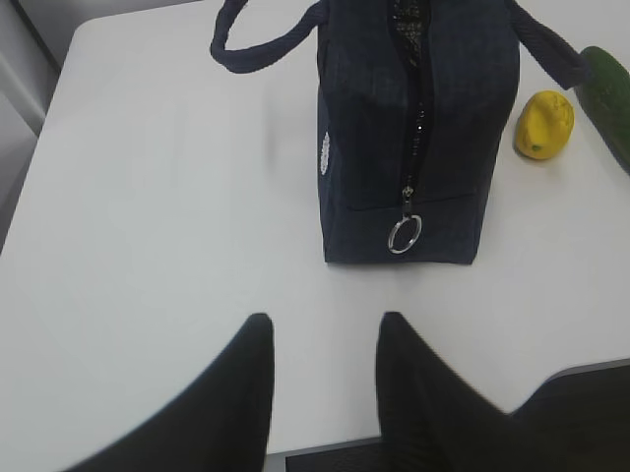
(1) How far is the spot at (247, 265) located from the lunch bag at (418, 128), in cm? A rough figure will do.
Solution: 21 centimeters.
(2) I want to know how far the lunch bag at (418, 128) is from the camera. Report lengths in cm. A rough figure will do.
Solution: 28 centimeters.
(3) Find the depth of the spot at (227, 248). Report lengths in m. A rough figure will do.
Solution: 0.44 meters.
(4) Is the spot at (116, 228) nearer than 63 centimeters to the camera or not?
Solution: Yes.
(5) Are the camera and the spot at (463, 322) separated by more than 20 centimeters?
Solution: Yes.
